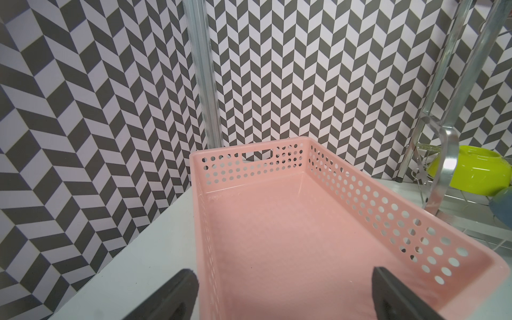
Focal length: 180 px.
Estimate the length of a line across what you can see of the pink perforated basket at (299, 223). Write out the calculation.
Real size ≈ 27.3 cm
Edge pixels: (195, 228), (453, 228)
Size in pixels = 453 - 195 = 258 px
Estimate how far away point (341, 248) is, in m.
0.258
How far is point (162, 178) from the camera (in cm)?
38.1
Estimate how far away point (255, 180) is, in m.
0.387
